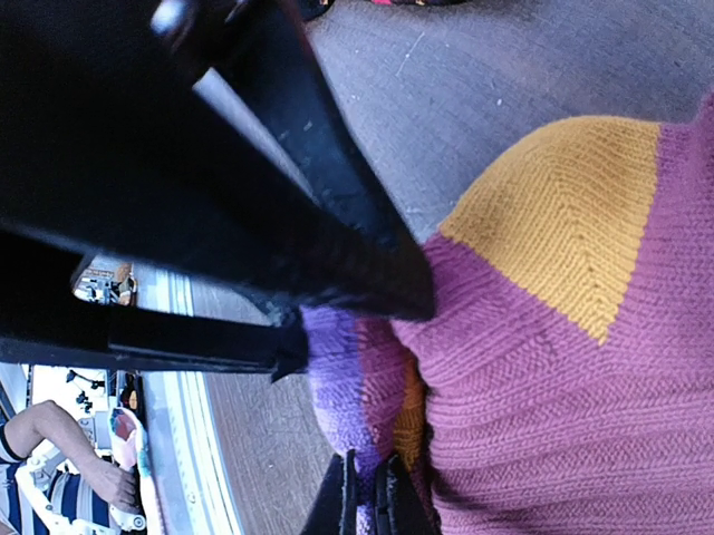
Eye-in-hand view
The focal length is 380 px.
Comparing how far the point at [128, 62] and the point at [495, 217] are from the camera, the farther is the point at [495, 217].
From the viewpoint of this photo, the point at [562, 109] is 7.2 centimeters away.
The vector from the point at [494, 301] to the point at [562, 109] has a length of 4.6 centimeters.
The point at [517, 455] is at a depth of 6.4 centimeters.
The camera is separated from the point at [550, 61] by 7.4 centimeters.
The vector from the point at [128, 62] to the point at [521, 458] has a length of 8.4 centimeters.
